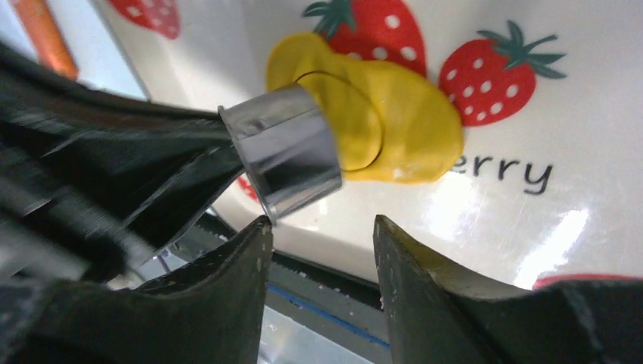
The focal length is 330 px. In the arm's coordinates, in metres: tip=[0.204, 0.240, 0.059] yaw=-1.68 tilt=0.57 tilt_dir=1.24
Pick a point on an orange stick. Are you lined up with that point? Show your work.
Orange stick: pixel (39, 29)
Going straight down, the gripper lands at: (363, 171)
Error right in the picture ≈ -0.266 m
Error up in the picture ≈ 0.031 m
Picture right, in the arm's axes = (cos(yaw), sin(yaw)) = (cos(-1.68), sin(-1.68)) = (-0.109, -0.994)
Picture up, in the arm's axes = (-sin(yaw), cos(yaw)) = (0.994, -0.109)
Move = error right × picture right + error up × picture up = -0.266 × (-0.109, -0.994) + 0.031 × (0.994, -0.109) = (0.060, 0.261) m
Target = tip + move = (0.204, 0.240) + (0.060, 0.261) = (0.264, 0.501) m
Length of the move = √(0.060² + 0.261²) = 0.268 m
Lined up (within 0.02 m)? 0.268 ≥ 0.02, so no
